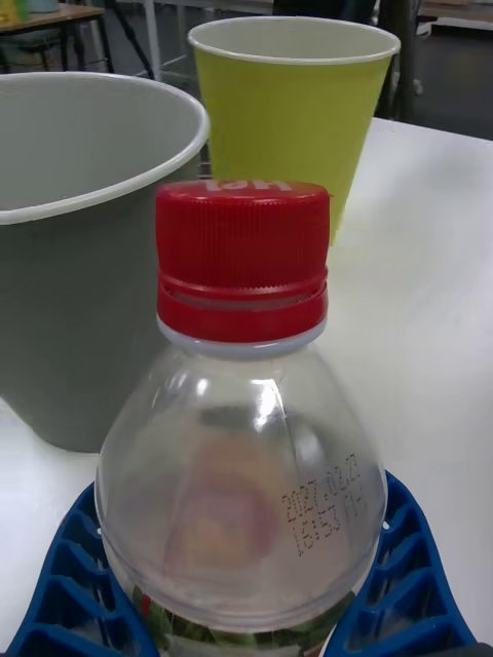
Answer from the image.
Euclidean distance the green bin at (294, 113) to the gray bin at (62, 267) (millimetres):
276
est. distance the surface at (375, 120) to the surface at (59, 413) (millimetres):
909
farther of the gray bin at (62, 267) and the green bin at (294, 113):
green bin
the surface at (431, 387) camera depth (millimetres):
383
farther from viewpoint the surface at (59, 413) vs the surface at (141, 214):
surface at (59, 413)
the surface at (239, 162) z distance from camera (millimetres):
418
